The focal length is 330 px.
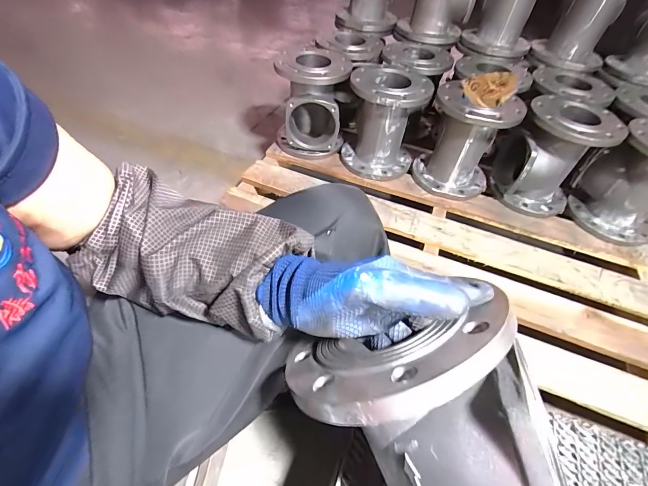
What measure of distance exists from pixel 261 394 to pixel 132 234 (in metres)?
0.21

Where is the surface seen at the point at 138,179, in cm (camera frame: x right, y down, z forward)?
(-18.4, -6.3, 32.1)

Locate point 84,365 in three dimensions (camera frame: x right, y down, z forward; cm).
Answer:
(-16.9, 8.6, 22.9)

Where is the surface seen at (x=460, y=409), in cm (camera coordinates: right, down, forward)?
(10.3, 12.6, 24.7)

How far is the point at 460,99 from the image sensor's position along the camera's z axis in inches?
31.72

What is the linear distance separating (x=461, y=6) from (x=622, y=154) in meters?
0.68

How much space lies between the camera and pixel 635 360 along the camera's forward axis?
0.64 metres

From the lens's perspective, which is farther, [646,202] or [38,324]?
[646,202]

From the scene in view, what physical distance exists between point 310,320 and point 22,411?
0.18 m

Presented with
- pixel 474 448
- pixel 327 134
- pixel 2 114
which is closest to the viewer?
pixel 2 114

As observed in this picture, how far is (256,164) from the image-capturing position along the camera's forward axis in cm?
98.4

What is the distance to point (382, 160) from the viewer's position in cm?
97.0

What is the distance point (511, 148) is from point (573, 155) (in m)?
0.14

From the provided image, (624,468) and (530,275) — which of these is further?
(530,275)

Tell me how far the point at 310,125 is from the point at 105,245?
90.7 cm

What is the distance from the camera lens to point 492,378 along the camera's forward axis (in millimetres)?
250

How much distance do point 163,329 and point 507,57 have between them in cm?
117.0

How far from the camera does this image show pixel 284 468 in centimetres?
60.5

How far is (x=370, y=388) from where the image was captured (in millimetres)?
234

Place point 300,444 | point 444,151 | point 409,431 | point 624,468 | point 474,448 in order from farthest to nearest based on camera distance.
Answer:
point 444,151, point 300,444, point 624,468, point 409,431, point 474,448

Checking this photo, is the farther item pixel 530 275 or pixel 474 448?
pixel 530 275

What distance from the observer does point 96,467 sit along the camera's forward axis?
0.26 meters

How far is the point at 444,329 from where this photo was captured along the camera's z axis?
0.26 meters
